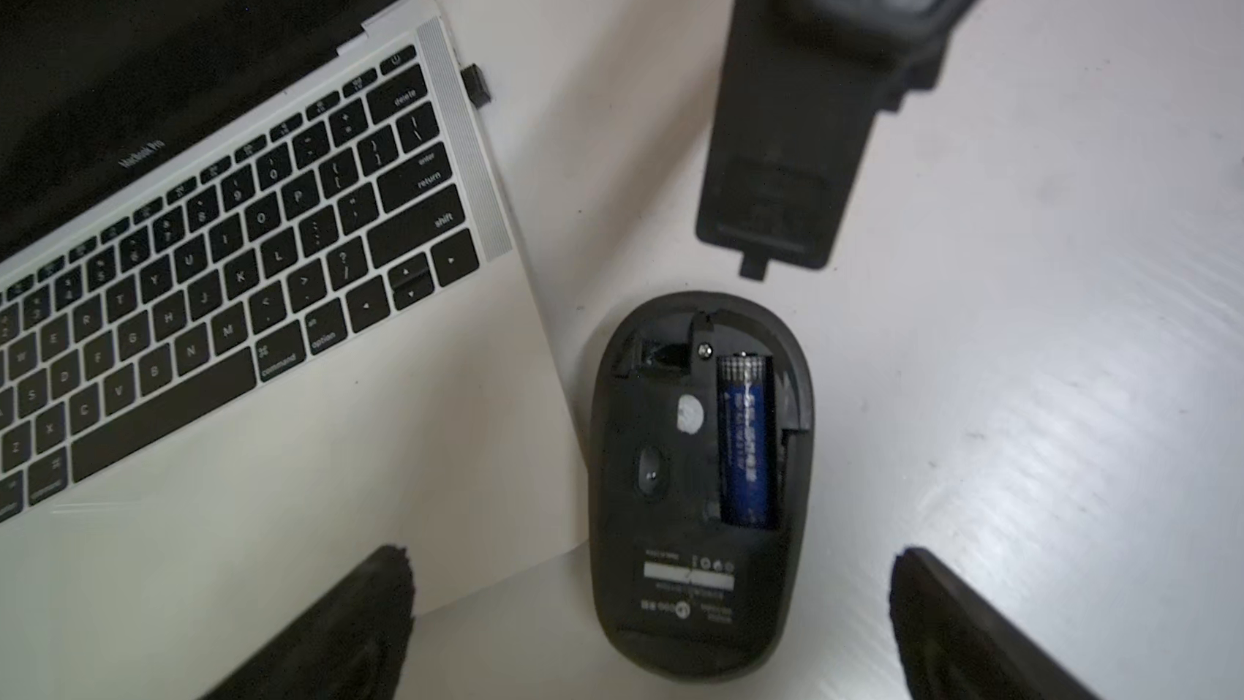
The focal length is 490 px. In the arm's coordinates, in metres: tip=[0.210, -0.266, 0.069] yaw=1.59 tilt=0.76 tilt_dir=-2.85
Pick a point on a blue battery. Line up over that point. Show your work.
Blue battery: pixel (747, 436)
Going straight down, the gripper lands at: (691, 534)
Offset right in the image ≈ 0.016 m
Offset up in the image ≈ 0.024 m
Image right, in the arm's axes = (cos(yaw), sin(yaw)) = (cos(1.59), sin(1.59)) = (-0.019, 1.000)
Image up, in the arm's axes = (-sin(yaw), cos(yaw)) = (-1.000, -0.019)
Move = offset right * image right + offset up * image up = 0.016 * (-0.019, 1.000) + 0.024 * (-1.000, -0.019) = (-0.024, 0.016) m
Goal = tip + move = (0.210, -0.266) + (-0.024, 0.016) = (0.186, -0.250) m
Length of the move = sqrt((-0.024)^2 + 0.016^2) = 0.029 m
Lined up already (within 0.02 m)? 0.029 >= 0.02, so no
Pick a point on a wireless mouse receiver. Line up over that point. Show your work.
Wireless mouse receiver: pixel (476, 85)
Going straight down, the gripper lands at: (691, 534)
Offset right in the image ≈ -0.085 m
Offset up in the image ≈ 0.152 m
Image right, in the arm's axes = (cos(yaw), sin(yaw)) = (cos(1.59), sin(1.59)) = (-0.019, 1.000)
Image up, in the arm's axes = (-sin(yaw), cos(yaw)) = (-1.000, -0.019)
Move = offset right * image right + offset up * image up = -0.085 * (-0.019, 1.000) + 0.152 * (-1.000, -0.019) = (-0.150, -0.088) m
Goal = tip + move = (0.210, -0.266) + (-0.150, -0.088) = (0.060, -0.354) m
Length of the move = sqrt((-0.150)^2 + (-0.088)^2) = 0.174 m
Lined up already (within 0.02 m)? 0.174 >= 0.02, so no
